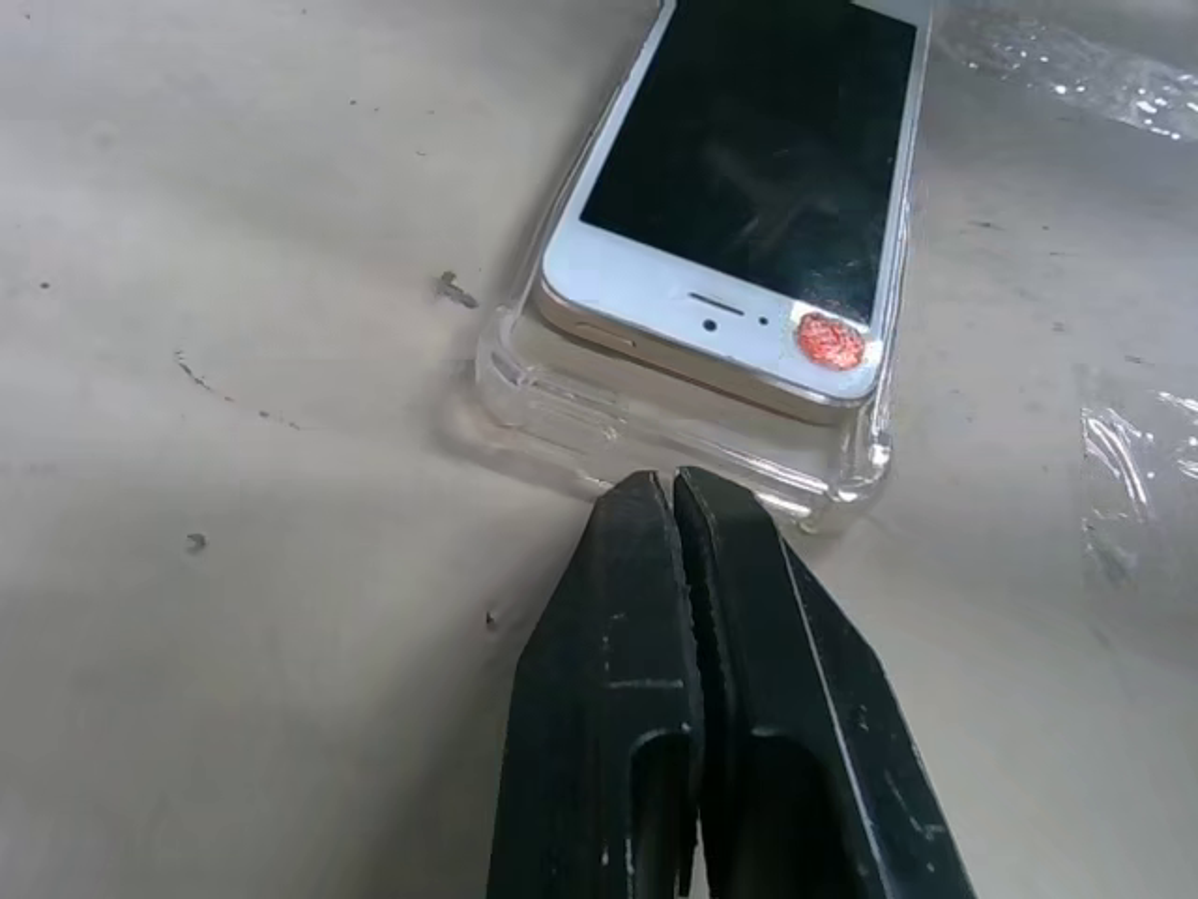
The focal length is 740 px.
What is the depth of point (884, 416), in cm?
11.5
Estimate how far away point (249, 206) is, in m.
0.112
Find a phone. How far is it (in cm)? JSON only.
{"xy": [725, 248], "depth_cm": 11.8}
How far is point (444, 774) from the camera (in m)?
0.076
